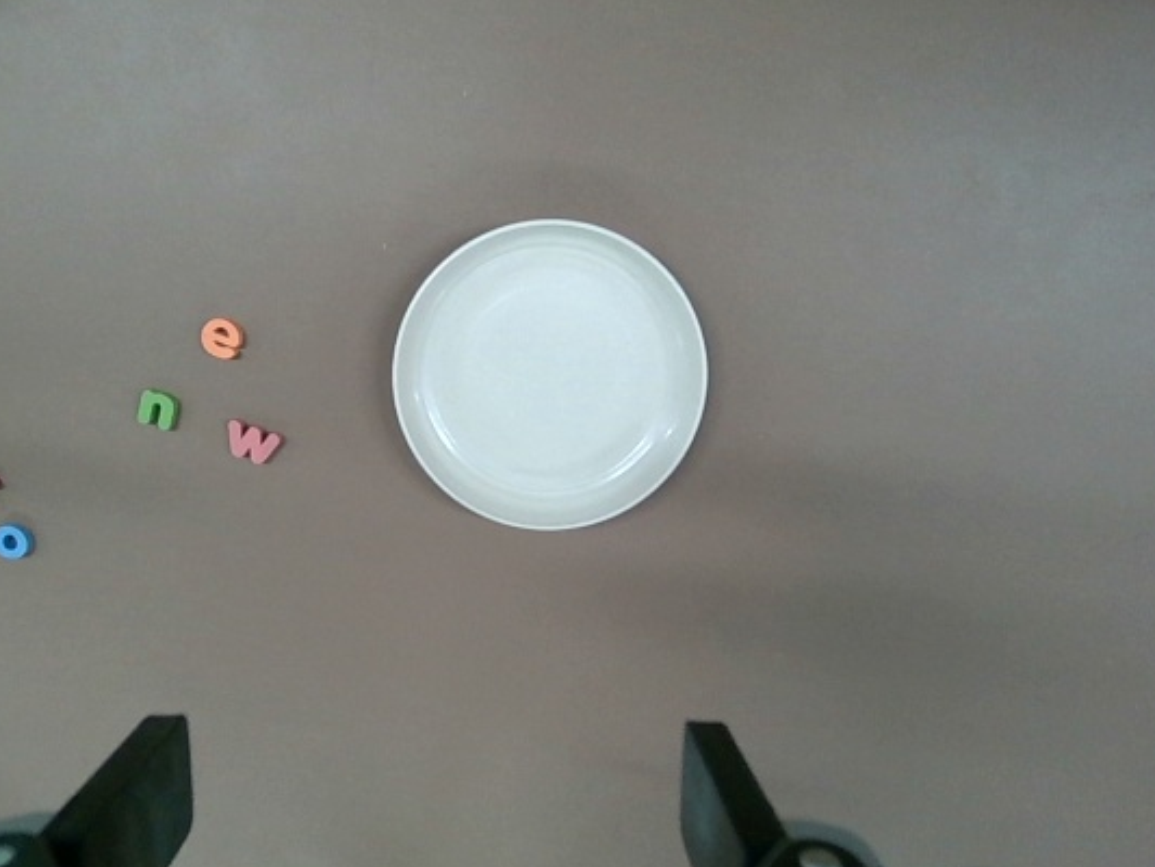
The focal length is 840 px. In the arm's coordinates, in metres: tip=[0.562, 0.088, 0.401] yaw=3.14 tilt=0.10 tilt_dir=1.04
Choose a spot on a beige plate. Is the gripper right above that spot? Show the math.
Beige plate: at (551, 371)
Spot straight below the gripper: (506, 406)
Error right in the image ≈ 0.030 m
Error up in the image ≈ 0.022 m
Image right, in the arm's axes = (cos(yaw), sin(yaw)) = (cos(3.14), sin(3.14)) = (-1.000, 0.002)
Image up, in the arm's axes = (-sin(yaw), cos(yaw)) = (-0.002, -1.000)
Move = error right * image right + error up * image up = 0.030 * (-1.000, 0.002) + 0.022 * (-0.002, -1.000) = (-0.030, -0.022) m
New position = tip + move = (0.562, 0.088) + (-0.030, -0.022) = (0.532, 0.066) m
Distance to move = sqrt((-0.030)^2 + (-0.022)^2) = 0.037 m
Lined up (within 0.02 m)? 0.037 >= 0.02, so no
